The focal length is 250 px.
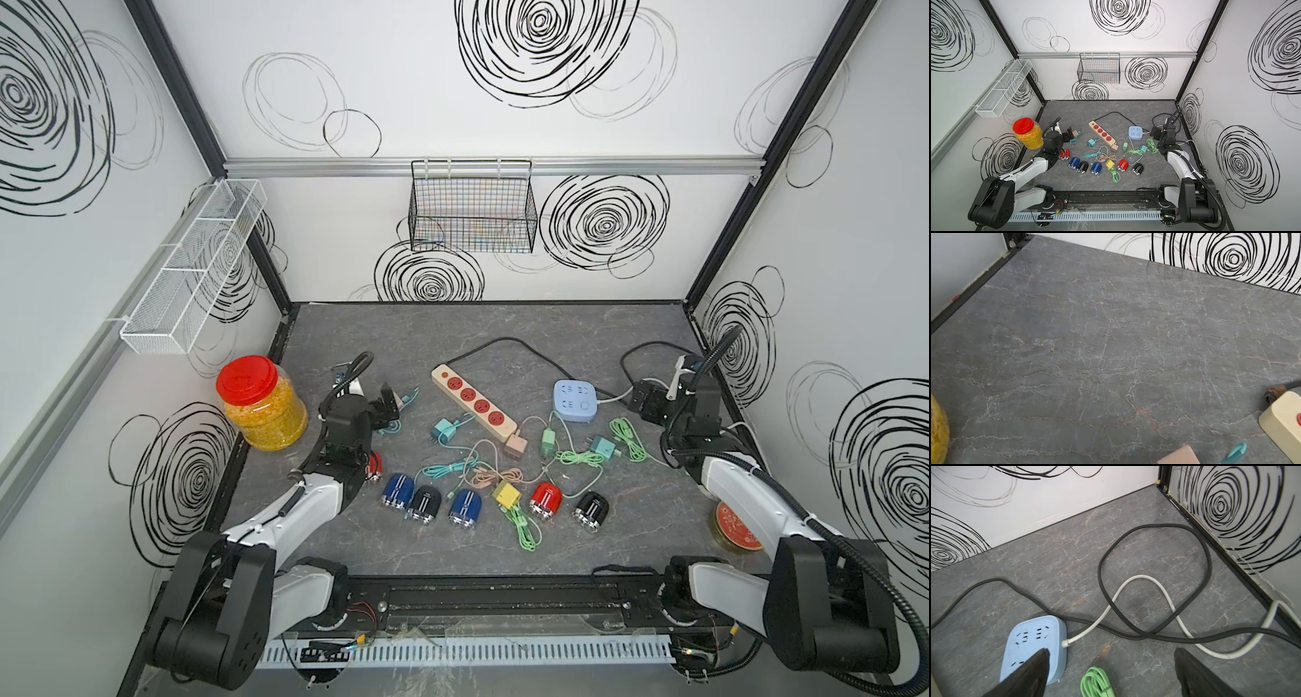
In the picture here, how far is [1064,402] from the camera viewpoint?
27.6cm

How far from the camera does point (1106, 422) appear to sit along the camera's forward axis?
10.36 inches

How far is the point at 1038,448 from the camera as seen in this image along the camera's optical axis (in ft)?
0.813

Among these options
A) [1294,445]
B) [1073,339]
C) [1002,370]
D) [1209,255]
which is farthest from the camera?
[1209,255]

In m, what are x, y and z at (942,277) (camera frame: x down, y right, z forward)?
(-0.100, -0.253, 0.400)

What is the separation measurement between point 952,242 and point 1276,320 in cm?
52.0

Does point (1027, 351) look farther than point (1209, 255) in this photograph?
No

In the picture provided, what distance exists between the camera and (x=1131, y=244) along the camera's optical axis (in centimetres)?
48.8

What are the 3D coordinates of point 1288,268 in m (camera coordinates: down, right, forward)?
(-0.144, 0.330, 0.429)

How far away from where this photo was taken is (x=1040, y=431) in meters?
0.257

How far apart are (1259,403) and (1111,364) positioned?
0.182m

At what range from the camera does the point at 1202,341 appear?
13.22 inches

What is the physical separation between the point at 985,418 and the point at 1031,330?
0.114m

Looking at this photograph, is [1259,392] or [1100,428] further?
[1259,392]

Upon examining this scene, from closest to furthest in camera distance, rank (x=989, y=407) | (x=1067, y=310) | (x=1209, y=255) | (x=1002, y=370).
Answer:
1. (x=989, y=407)
2. (x=1002, y=370)
3. (x=1067, y=310)
4. (x=1209, y=255)

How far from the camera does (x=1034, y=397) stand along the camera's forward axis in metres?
0.280

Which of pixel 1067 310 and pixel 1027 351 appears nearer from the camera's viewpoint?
pixel 1027 351

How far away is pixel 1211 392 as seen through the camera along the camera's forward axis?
0.285 m

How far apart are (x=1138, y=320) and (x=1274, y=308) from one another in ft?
0.783

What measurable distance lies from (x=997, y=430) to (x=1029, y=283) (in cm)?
21.7

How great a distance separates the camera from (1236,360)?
316mm

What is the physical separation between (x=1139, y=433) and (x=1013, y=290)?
27.0 centimetres

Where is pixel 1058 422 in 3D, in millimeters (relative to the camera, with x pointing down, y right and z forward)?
(69, -56, 263)
